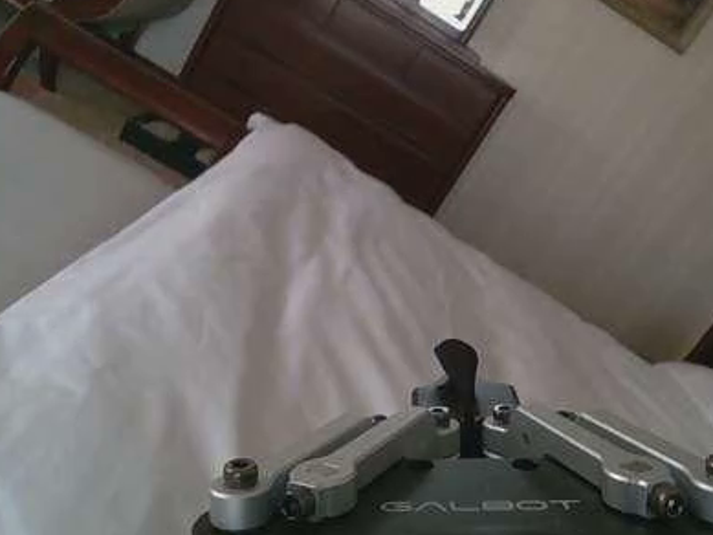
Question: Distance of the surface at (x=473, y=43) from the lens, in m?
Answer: Roughly 3.15 m

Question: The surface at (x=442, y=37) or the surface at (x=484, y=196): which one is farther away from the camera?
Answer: The surface at (x=484, y=196)

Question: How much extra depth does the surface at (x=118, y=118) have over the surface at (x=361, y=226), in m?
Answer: Roughly 1.64 m

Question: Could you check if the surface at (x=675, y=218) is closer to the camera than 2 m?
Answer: No

